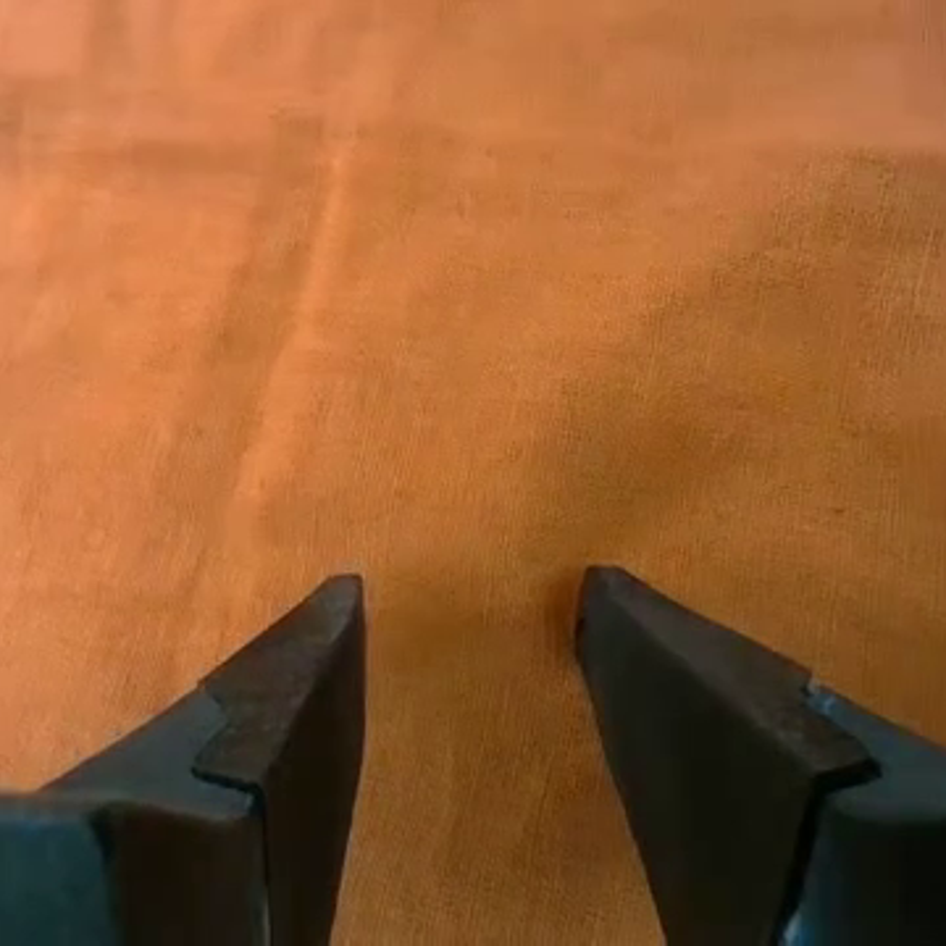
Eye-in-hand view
what's the forward distance to the cloth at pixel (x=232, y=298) from the fingertips along the approach axis
Reply in plain English. 2.0 inches from the fingertips.
What left-right and up-down translation of the end effector aligns it with the cloth, leaving depth alone? Reply in plain English. The offset is 1.5 inches left and 1.4 inches up.
